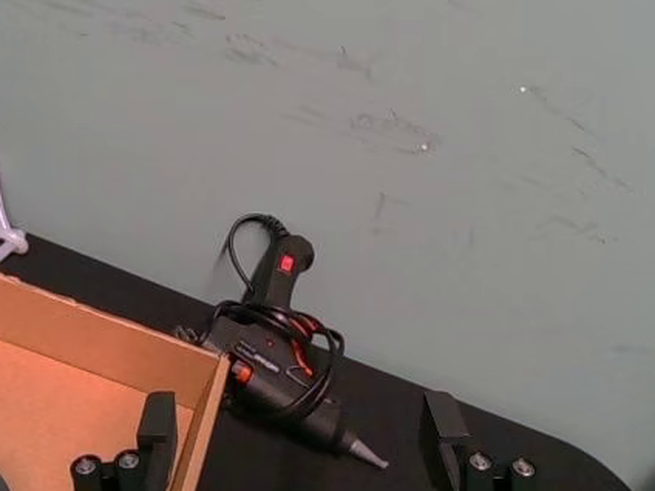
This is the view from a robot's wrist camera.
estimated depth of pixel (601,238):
387 mm
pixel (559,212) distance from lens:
381 mm
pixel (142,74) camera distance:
357 mm
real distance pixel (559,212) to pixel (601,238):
32 mm
